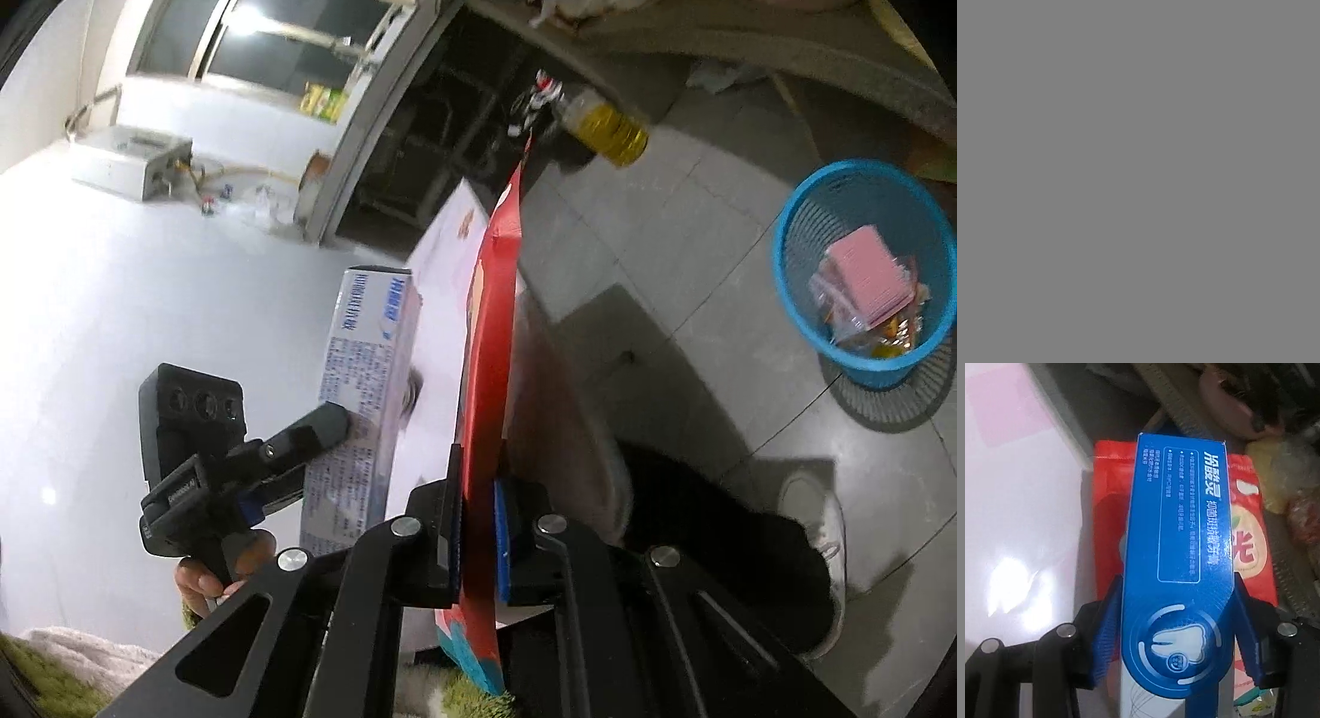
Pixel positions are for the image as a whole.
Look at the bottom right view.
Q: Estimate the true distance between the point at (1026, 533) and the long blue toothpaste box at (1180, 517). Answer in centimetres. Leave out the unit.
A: 12
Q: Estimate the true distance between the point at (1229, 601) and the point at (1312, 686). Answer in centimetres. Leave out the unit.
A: 6
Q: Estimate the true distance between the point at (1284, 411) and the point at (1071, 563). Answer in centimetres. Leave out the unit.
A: 79
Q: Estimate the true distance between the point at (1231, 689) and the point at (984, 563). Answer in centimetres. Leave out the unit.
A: 16
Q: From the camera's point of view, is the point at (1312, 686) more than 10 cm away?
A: no
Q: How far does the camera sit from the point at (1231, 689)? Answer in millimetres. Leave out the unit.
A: 97
